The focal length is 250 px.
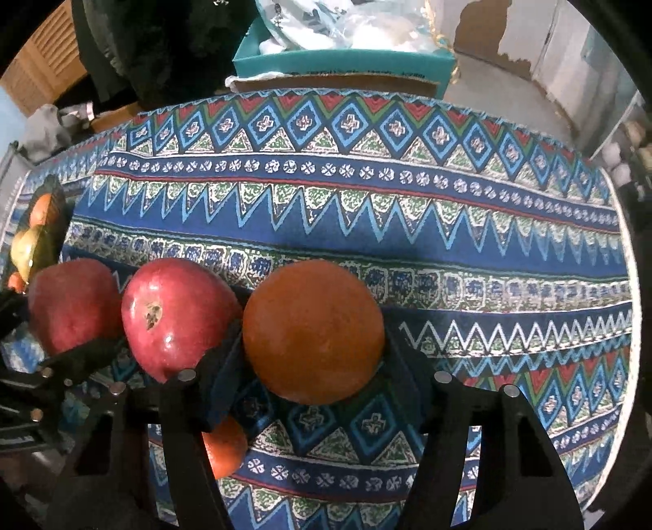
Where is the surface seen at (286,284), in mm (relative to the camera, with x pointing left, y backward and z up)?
(12, -101, -8)

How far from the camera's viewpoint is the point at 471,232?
0.153 m

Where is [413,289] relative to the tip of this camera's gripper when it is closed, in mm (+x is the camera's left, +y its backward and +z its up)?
(-60, -19, 20)

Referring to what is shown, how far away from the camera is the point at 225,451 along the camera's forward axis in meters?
0.091

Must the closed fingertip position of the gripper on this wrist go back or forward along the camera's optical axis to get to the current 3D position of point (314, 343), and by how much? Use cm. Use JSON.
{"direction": "back", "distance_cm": 4.1}

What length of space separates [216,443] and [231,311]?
68mm

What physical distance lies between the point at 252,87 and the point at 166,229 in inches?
11.83

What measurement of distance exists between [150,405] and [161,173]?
19.9 cm

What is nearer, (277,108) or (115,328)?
(115,328)

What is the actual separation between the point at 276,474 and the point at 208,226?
175 mm

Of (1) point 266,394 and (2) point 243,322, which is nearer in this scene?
(2) point 243,322

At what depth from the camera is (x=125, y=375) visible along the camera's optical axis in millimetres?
135

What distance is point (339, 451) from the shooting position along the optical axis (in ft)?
0.385

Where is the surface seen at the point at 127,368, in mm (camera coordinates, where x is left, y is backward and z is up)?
(141, -137, -78)

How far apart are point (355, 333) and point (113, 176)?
25.2cm

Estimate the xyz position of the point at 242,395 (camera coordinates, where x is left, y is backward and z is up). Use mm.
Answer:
(45, -135, -81)

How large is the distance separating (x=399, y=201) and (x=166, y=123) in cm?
23.8

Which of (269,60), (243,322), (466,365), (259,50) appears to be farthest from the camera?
(259,50)

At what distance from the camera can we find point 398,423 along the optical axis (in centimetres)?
12.1

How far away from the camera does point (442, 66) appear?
0.856ft

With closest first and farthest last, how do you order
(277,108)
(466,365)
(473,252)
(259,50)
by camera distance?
(466,365) < (473,252) < (277,108) < (259,50)

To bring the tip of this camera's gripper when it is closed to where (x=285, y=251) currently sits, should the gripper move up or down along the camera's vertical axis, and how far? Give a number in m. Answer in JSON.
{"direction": "up", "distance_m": 0.044}

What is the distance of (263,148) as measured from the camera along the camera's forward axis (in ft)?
0.599

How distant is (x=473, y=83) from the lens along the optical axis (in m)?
0.575

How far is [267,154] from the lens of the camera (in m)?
0.181

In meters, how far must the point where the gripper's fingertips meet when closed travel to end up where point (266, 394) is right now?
0.052

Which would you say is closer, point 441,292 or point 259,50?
point 441,292
